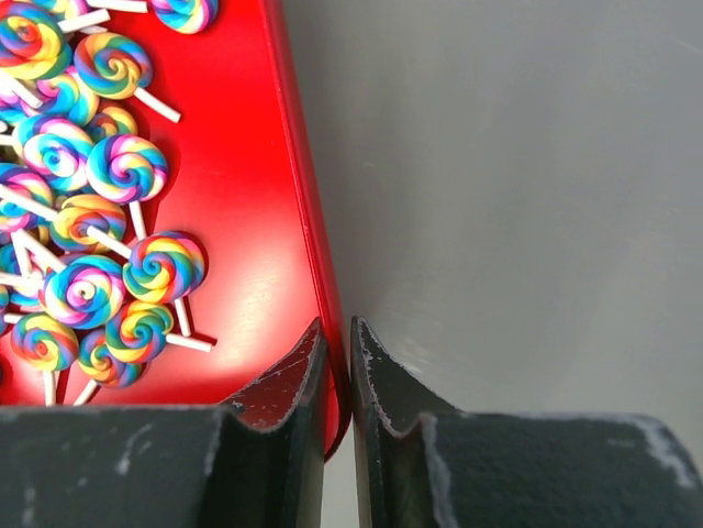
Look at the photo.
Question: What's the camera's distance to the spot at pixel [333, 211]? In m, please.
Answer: The depth is 0.174 m.

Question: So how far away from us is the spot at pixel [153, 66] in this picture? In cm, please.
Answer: Roughly 16.5 cm from the viewpoint.

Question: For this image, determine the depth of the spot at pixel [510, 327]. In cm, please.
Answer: The spot at pixel [510, 327] sits about 18.3 cm away.

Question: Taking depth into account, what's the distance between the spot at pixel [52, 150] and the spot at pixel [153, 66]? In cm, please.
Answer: 4.9 cm

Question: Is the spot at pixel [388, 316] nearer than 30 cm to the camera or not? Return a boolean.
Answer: True

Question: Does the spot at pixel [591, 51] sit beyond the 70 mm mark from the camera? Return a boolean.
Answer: True

